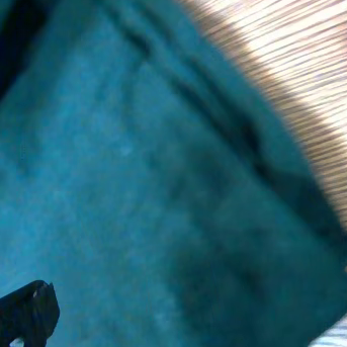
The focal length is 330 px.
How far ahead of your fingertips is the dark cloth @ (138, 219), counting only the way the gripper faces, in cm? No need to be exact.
The dark cloth @ (138, 219) lies ahead of the gripper tips, along the gripper axis, by 6 cm.

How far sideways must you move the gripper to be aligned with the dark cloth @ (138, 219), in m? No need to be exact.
Compared with the fingertips, the dark cloth @ (138, 219) sits off to the side by 0.03 m to the left.

